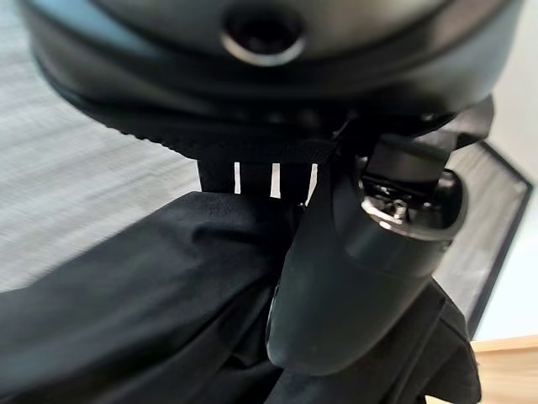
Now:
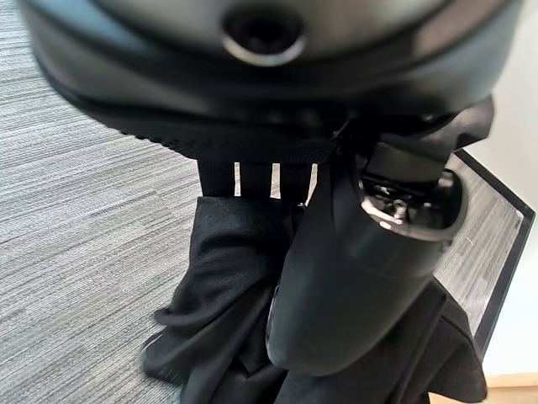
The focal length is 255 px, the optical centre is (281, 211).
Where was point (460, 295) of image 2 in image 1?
[458, 267]
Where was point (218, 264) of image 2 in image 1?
moved
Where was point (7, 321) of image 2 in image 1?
hidden
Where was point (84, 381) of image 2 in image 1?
hidden
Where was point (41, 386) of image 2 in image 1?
hidden
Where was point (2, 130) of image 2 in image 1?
out of view
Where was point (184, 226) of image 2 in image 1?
hidden
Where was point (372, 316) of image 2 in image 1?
on the gripper
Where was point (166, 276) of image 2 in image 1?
hidden
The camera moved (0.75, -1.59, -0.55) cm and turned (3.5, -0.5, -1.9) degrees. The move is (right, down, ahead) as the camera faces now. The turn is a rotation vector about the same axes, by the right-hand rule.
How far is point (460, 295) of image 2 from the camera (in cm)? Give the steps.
Same point in image 1: (458, 267)
Lens distortion: small
With the camera's turn undone = (458, 267) rotated by (-3.5, 0.5, 1.9) degrees = (462, 290)
Parallax in y = 290 - 295 = -5 px, too small to triangulate
Depth by eye: about 76.0 cm
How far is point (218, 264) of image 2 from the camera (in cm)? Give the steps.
Same point in image 1: it moved, so can't triangulate
Depth by eye: about 10.8 cm
